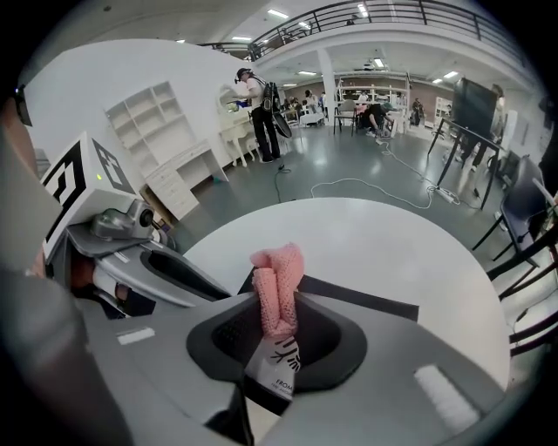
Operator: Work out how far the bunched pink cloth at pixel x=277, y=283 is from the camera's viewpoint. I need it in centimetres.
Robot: About 8.3 centimetres from the camera.
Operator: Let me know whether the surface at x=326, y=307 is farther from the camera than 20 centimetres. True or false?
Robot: False
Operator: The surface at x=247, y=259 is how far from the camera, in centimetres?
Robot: The camera is 16.1 centimetres from the surface at x=247, y=259.
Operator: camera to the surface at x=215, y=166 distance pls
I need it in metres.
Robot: Estimated at 1.973 metres.
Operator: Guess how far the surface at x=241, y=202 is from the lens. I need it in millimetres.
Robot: Close to 1554 millimetres.
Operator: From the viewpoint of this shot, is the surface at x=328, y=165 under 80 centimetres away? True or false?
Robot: False
